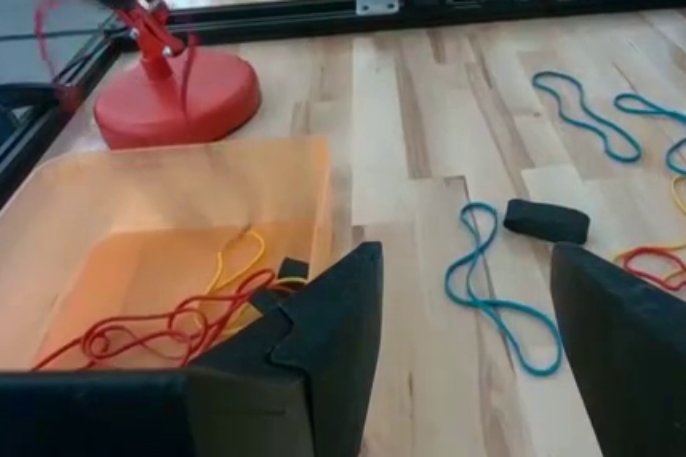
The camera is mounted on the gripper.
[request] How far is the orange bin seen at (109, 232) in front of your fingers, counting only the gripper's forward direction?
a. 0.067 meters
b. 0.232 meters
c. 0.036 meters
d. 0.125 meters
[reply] b
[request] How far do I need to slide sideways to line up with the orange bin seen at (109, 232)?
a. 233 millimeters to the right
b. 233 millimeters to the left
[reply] b
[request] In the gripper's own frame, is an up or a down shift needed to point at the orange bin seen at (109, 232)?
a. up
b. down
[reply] b
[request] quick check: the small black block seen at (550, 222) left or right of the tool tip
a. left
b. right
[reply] b
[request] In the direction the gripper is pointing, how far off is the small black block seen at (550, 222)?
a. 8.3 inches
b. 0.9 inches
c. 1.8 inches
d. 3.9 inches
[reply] a
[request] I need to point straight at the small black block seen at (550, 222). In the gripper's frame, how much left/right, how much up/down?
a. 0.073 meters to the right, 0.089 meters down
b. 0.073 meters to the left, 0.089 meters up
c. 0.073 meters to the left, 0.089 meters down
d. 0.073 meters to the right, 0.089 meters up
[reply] a
